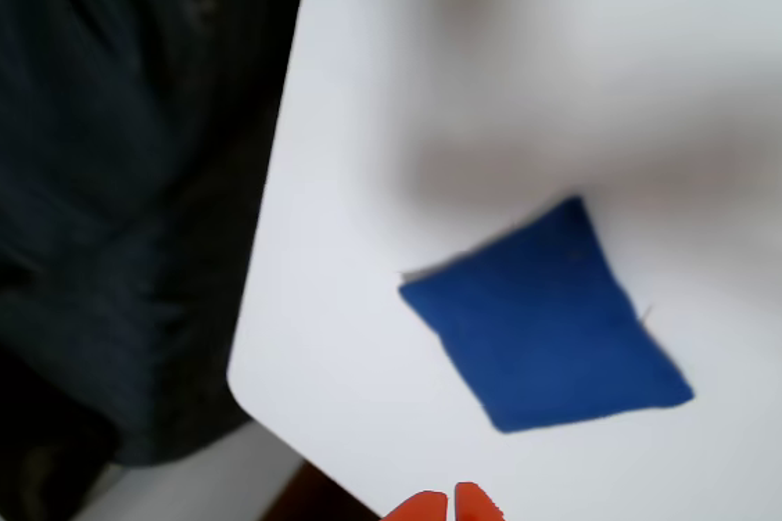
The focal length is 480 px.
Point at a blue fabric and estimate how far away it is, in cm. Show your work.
Pixel: (531, 316)
Edge pixels: (490, 245), (590, 417)
Apparent span = √((590 − 490)² + (417 − 245)²) = 199 px
Physical span ≈ 10.4 cm
Depth = focal length × physical span ÷ apparent span = 480 × 10.4 ÷ 199 = 25.1 cm
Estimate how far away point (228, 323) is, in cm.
67.9
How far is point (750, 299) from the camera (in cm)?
19.6
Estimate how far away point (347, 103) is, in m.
0.249
